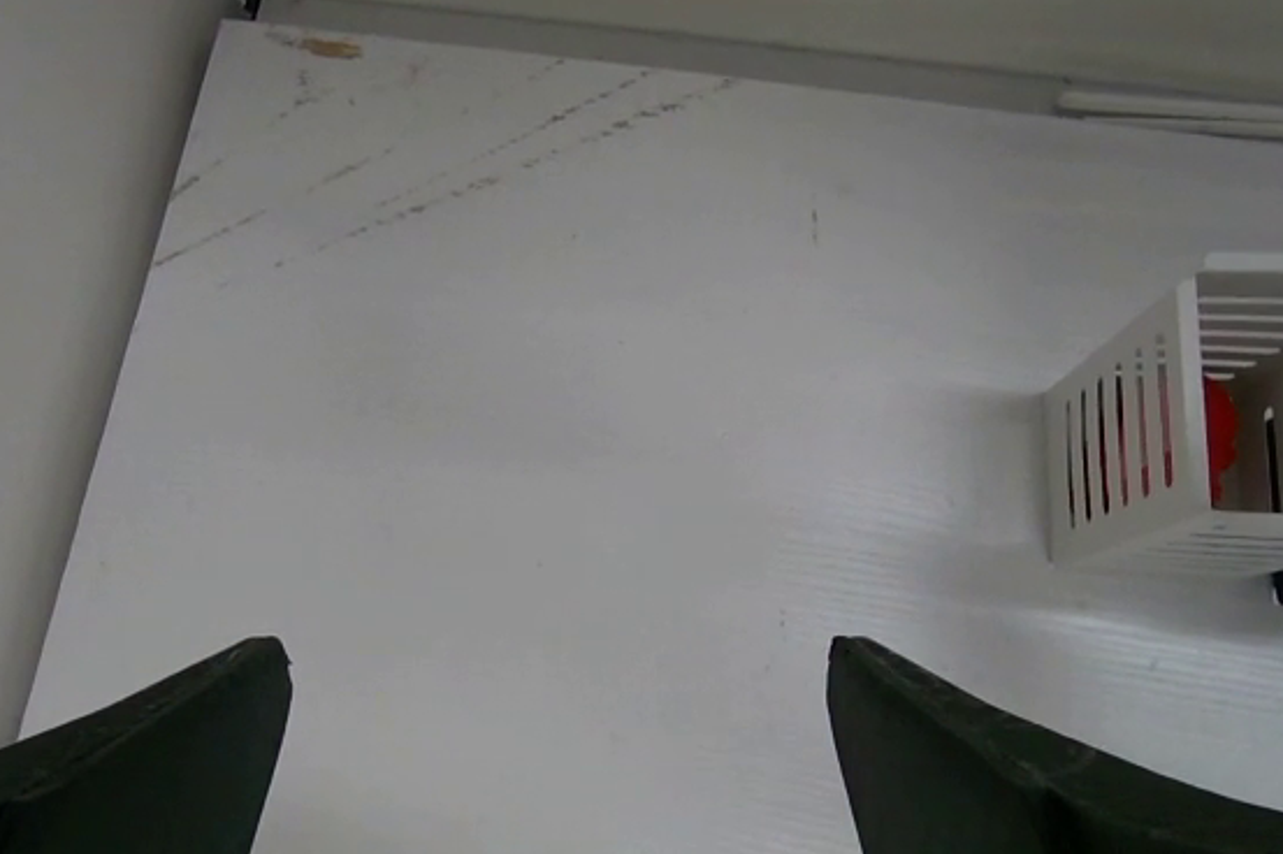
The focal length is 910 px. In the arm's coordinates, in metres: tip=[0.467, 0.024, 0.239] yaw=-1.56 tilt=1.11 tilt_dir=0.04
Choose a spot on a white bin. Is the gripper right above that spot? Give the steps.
White bin: pixel (1195, 428)
Spot straight below the gripper: (609, 718)
Error right in the image ≈ 0.176 m
Error up in the image ≈ 0.076 m
Image right, in the arm's axes = (cos(yaw), sin(yaw)) = (cos(-1.56), sin(-1.56)) = (0.011, -1.000)
Image up, in the arm's axes = (-sin(yaw), cos(yaw)) = (1.000, 0.011)
Move = error right × image right + error up × image up = 0.176 × (0.011, -1.000) + 0.076 × (1.000, 0.011) = (0.078, -0.175) m
Target = tip + move = (0.467, 0.024) + (0.078, -0.175) = (0.545, -0.151) m
Distance to move = √(0.078² + (-0.175)²) = 0.192 m
Lined up (within 0.02 m)? 0.192 ≥ 0.02, so no
